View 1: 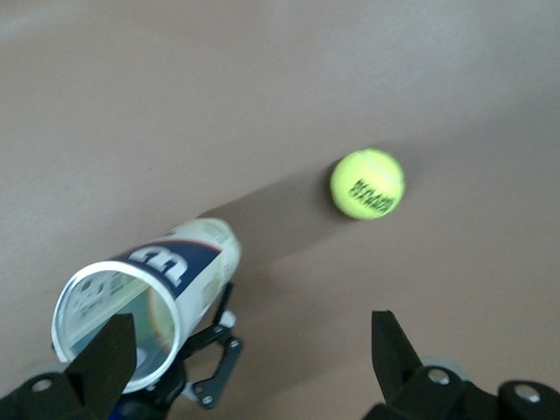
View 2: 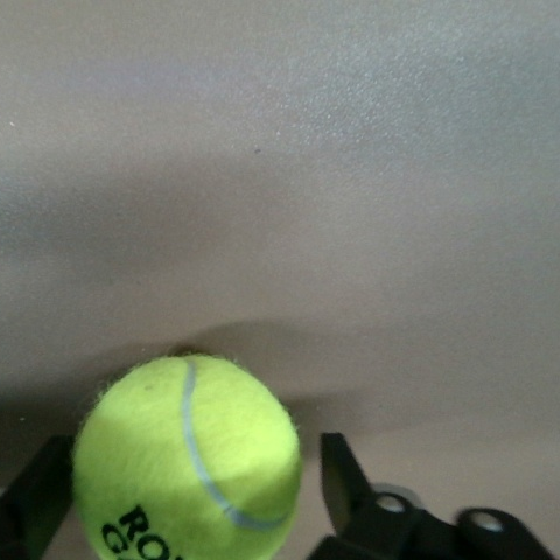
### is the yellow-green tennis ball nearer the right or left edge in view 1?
right

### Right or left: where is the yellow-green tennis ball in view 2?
left

